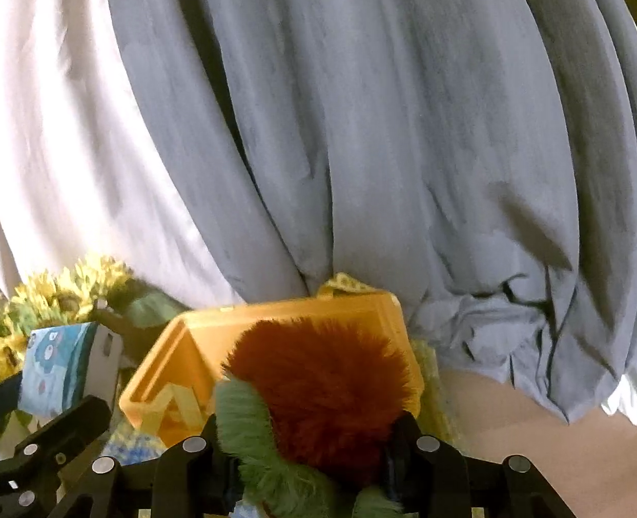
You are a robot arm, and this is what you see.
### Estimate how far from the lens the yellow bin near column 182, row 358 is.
14.5 in, roughly.

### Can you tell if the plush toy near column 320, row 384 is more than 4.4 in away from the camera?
No.

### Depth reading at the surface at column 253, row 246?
Somewhere near 15.6 in.

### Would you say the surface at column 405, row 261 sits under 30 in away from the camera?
Yes.

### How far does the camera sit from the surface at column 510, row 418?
Somewhere near 12.8 in.

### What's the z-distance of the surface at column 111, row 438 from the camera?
13.4 in, roughly.

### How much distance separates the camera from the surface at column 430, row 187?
Maybe 16.3 in.

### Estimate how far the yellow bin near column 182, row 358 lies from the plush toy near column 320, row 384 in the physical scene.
I'd say 13.7 in.

